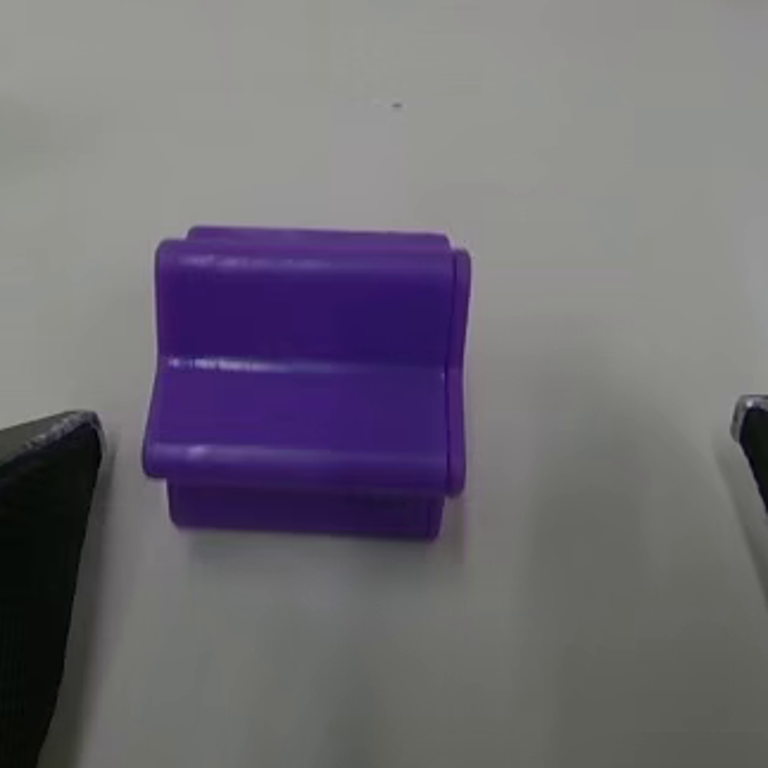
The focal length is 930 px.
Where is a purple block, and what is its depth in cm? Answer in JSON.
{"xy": [307, 398], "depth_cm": 9.5}
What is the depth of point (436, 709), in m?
0.09
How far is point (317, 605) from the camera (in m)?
0.10
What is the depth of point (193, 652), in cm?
9.4
